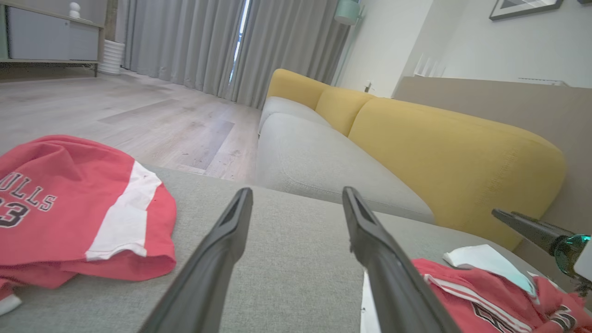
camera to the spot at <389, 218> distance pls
That's 47.5 centimeters.
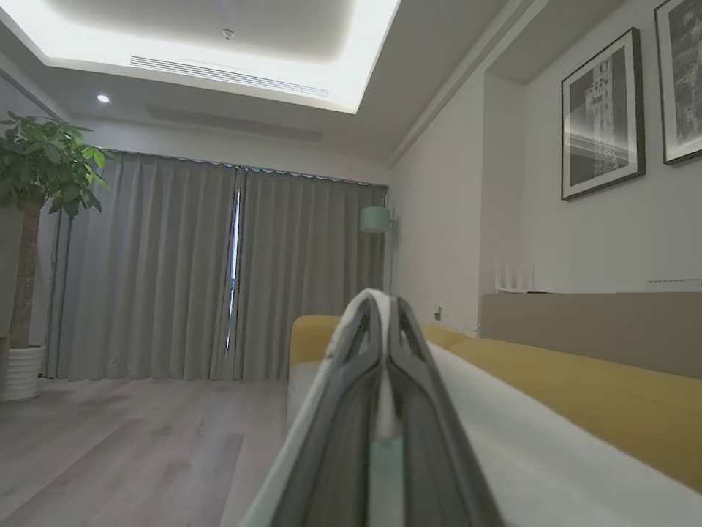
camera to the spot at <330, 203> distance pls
That's 372.4 centimeters.
